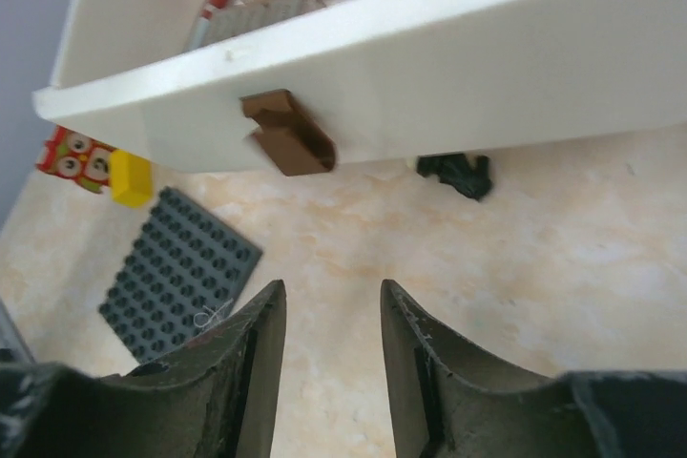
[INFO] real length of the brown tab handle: 4 centimeters
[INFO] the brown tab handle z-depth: 14 centimeters
